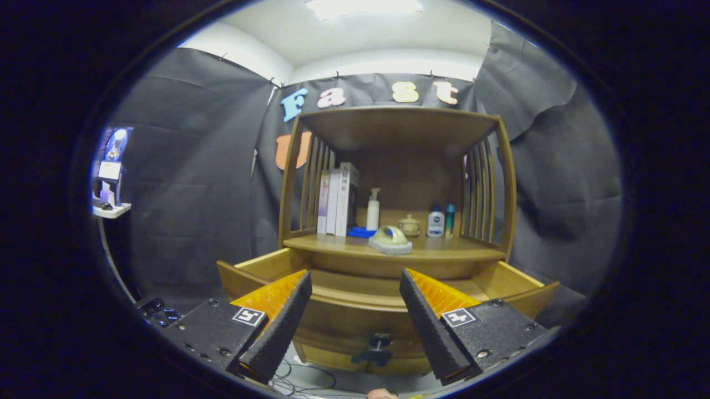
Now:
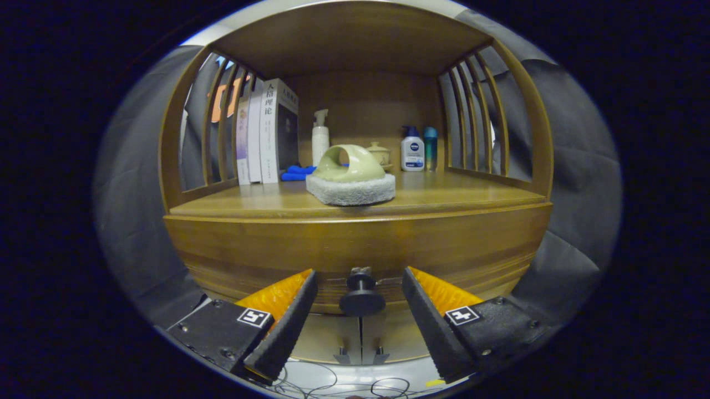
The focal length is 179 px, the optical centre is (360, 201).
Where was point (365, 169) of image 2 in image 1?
[399, 240]
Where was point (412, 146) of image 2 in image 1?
[435, 219]
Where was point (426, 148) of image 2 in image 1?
[446, 220]
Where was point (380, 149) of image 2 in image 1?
[412, 221]
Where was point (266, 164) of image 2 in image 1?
[339, 224]
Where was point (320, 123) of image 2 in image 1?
[374, 197]
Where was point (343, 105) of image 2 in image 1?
[391, 180]
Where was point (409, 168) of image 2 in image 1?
[431, 235]
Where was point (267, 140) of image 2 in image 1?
[342, 208]
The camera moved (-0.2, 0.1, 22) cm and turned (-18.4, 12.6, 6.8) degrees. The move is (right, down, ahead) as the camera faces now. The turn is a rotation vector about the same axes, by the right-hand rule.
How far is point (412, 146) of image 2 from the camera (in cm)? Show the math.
Match in image 1: (435, 219)
Lens distortion: too large to triangulate
Depth: about 42.7 cm
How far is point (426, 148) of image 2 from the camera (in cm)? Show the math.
Match in image 1: (446, 220)
Lens distortion: too large to triangulate
Depth: about 45.1 cm
